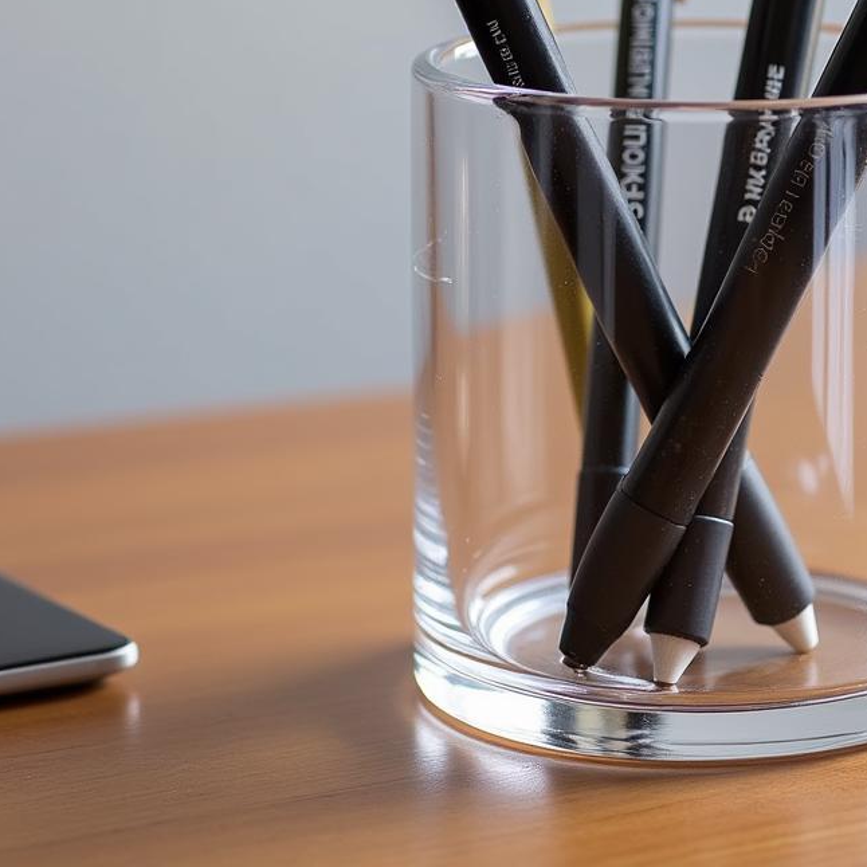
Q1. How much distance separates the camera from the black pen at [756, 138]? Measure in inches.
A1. 16.1 inches

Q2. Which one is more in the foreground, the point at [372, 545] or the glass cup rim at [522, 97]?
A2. the glass cup rim at [522, 97]

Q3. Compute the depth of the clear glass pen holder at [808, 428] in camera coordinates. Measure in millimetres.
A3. 427 millimetres

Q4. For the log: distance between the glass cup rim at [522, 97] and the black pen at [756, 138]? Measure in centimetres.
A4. 3.2 centimetres

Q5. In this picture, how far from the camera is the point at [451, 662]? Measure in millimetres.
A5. 424 millimetres

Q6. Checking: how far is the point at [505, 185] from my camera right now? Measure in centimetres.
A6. 41.6 centimetres

